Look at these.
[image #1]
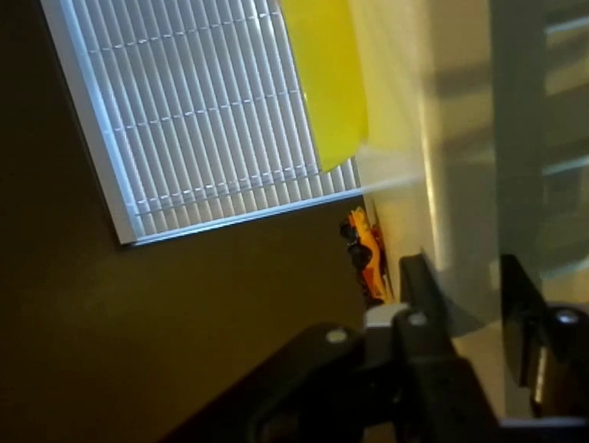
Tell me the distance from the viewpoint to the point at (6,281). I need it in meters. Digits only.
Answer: 2.25
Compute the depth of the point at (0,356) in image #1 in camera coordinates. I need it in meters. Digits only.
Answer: 2.30
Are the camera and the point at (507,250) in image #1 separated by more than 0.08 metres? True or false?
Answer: True.
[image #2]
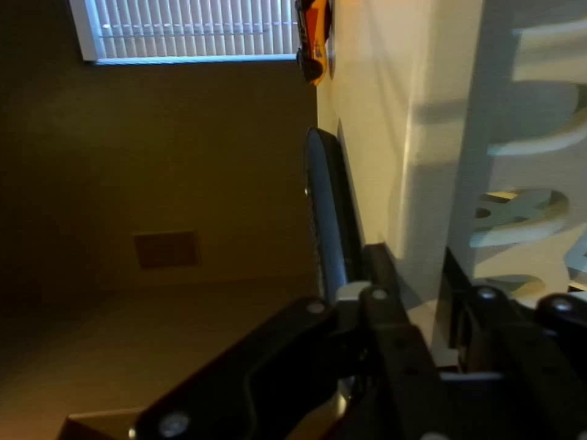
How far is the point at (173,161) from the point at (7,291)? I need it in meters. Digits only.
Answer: 1.11
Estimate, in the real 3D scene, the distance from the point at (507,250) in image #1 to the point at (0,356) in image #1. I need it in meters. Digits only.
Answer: 2.49
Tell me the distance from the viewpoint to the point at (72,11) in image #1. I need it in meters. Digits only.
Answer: 2.07
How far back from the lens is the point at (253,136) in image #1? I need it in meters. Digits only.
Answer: 2.16
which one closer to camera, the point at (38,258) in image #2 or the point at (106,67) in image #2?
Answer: point at (106,67) in image #2
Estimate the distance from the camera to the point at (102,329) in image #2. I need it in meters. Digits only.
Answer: 2.29
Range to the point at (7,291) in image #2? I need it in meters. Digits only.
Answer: 2.42
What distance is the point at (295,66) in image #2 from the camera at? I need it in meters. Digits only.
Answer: 2.12
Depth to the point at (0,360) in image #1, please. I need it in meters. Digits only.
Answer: 2.30
